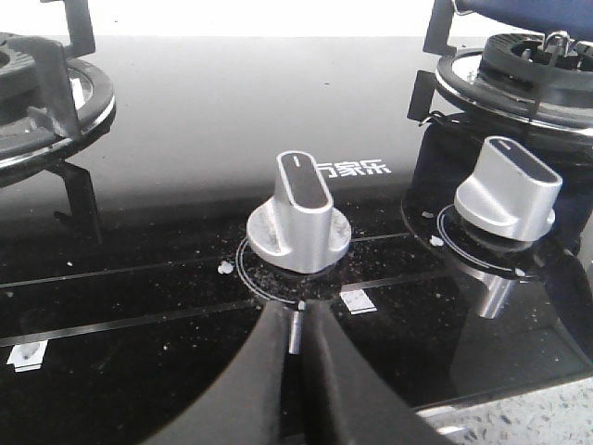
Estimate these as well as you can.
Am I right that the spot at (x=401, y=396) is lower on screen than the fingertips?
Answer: Yes.
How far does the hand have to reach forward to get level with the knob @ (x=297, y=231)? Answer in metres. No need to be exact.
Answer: 0.06 metres.
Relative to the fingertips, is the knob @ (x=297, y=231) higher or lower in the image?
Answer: Higher.
